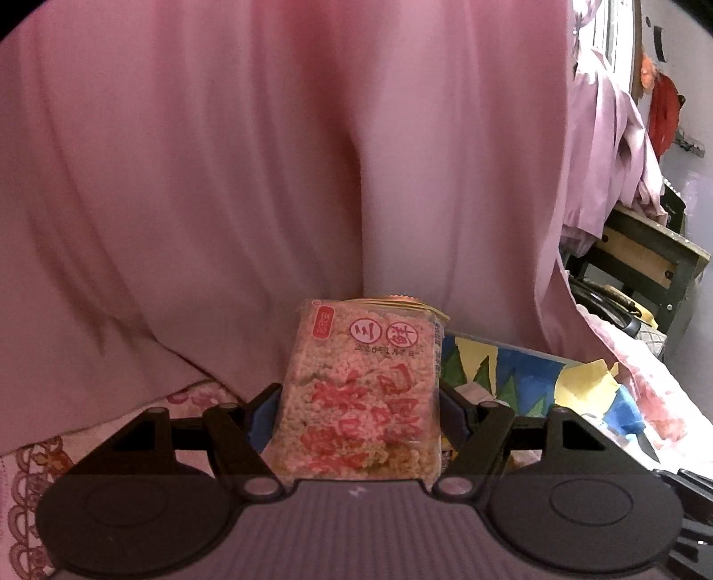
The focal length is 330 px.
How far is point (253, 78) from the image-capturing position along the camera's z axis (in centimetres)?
22.2

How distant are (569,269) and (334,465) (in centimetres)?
90.5

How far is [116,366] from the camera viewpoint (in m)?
0.22

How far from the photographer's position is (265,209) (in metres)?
0.28

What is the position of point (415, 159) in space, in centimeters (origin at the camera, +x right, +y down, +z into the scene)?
(5.1, -13.5, 27.3)

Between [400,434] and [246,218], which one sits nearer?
[400,434]

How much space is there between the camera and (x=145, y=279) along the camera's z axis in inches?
9.10

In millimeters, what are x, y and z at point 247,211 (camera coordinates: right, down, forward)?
(-100, -88, 275)

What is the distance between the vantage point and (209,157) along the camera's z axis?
0.745ft

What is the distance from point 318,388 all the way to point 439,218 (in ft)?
0.82

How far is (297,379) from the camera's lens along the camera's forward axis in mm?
141

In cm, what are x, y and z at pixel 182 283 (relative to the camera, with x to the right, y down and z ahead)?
(-15.2, -2.2, 25.4)

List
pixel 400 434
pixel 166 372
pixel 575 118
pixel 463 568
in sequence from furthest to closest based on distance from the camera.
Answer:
1. pixel 575 118
2. pixel 166 372
3. pixel 400 434
4. pixel 463 568

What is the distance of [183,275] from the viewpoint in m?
0.25

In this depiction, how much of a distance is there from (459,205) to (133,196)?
0.32 meters

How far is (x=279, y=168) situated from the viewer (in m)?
0.28

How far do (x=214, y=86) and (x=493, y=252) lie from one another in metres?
0.34

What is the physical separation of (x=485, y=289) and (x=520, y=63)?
0.28 meters

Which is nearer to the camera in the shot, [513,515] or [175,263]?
[513,515]

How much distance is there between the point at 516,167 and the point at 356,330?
0.956 feet

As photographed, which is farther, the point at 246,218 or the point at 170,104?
the point at 246,218

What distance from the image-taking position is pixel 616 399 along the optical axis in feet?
0.99

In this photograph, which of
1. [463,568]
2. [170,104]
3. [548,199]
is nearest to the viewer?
[463,568]
